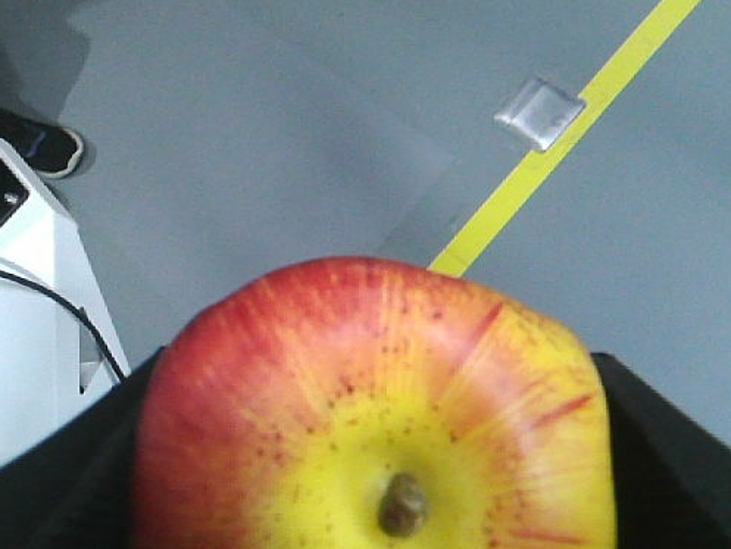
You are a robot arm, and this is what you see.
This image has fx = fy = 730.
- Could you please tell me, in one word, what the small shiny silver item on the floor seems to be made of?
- Metal
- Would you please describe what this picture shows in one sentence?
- A red and yellow apple is seen close up at the gripper, above a grey floor with a yellow stripe, a small shiny silver item, part of a white object with a black cable, and a dark shoe at the left.
- Ranking the surface at (687, 208) and the surface at (383, 8) by distance from the camera, which comes out farther?
- That's the surface at (383, 8).
- The apple seen at (375, 434) — depth?
- The camera is 9.4 cm from the apple seen at (375, 434).
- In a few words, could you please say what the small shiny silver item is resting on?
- The floor, at the yellow stripe
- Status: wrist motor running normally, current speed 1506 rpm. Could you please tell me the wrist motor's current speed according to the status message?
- The wrist motor's current speed is 1506 rpm.
